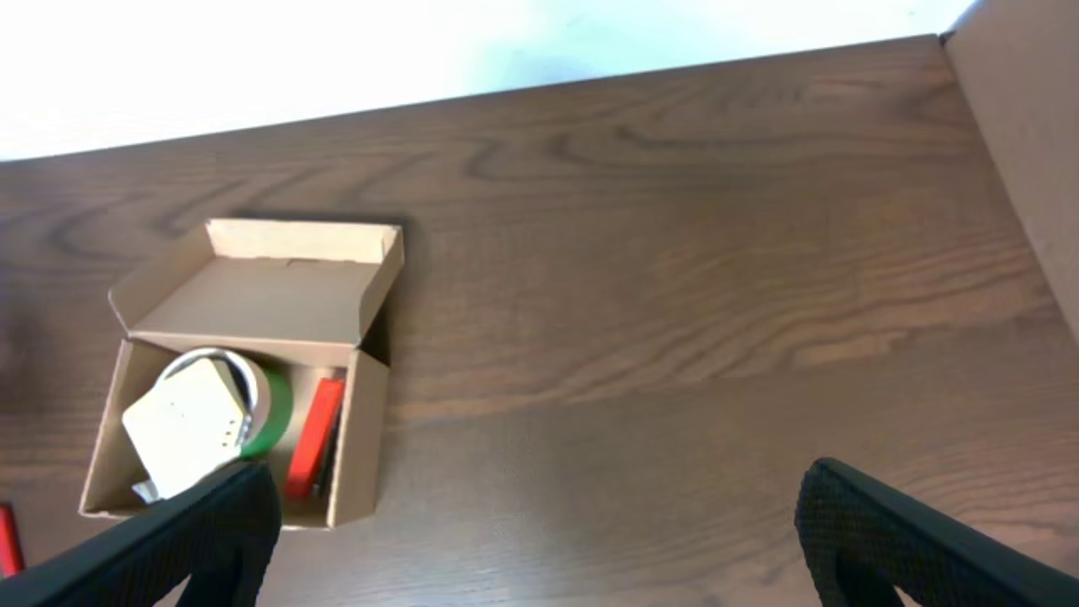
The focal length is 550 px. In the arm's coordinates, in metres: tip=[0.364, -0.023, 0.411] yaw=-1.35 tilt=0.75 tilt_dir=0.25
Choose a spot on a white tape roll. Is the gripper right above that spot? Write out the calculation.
White tape roll: pixel (257, 385)
Spot straight below the gripper: (547, 486)
Error right in the picture ≈ -0.238 m
Error up in the picture ≈ 0.076 m
Picture right, in the arm's axes = (cos(yaw), sin(yaw)) = (cos(-1.35), sin(-1.35)) = (0.219, -0.976)
Picture up, in the arm's axes = (-sin(yaw), cos(yaw)) = (0.976, 0.219)
Move = error right × picture right + error up × picture up = -0.238 × (0.219, -0.976) + 0.076 × (0.976, 0.219) = (0.022, 0.249) m
New position = tip + move = (0.364, -0.023) + (0.022, 0.249) = (0.386, 0.226) m
Distance to move = √(0.022² + 0.249²) = 0.250 m
Lined up (within 0.02 m)? 0.250 ≥ 0.02, so no
